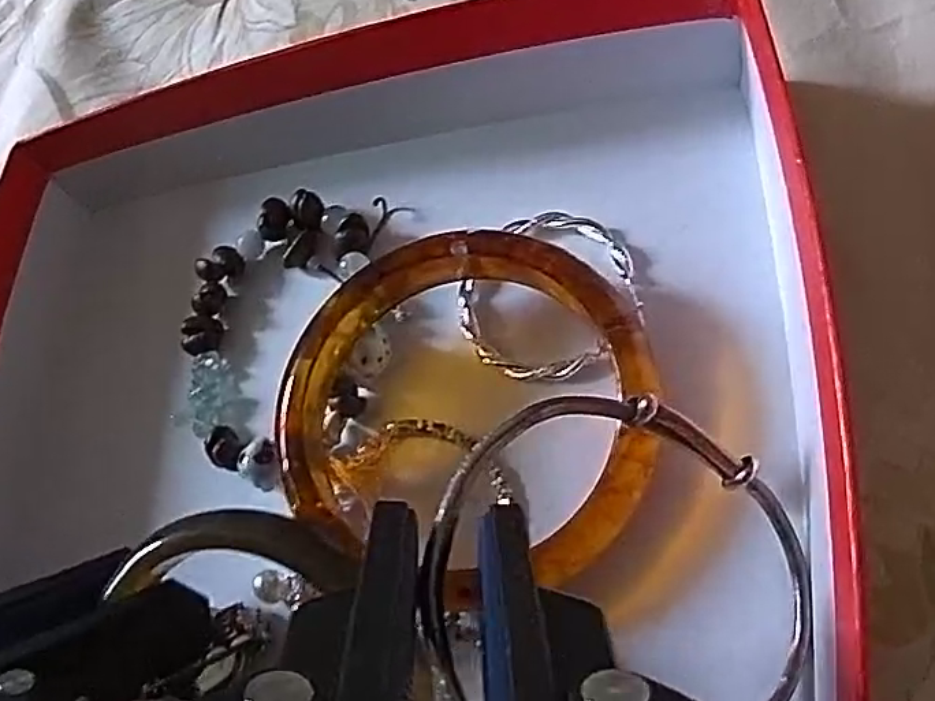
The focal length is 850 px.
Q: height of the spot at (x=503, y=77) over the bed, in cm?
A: roughly 1.9 cm
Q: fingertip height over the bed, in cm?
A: roughly 3.4 cm
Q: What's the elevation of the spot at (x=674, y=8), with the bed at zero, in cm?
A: roughly 2.9 cm
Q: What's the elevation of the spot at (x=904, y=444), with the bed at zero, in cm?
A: roughly 0.0 cm
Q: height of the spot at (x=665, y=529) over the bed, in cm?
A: roughly 0.0 cm
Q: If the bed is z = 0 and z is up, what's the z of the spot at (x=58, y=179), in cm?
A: roughly 2.2 cm
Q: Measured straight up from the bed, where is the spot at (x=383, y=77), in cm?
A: roughly 2.5 cm
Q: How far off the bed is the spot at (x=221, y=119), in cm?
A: roughly 2.4 cm
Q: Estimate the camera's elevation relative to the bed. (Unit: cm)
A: roughly 15.8 cm
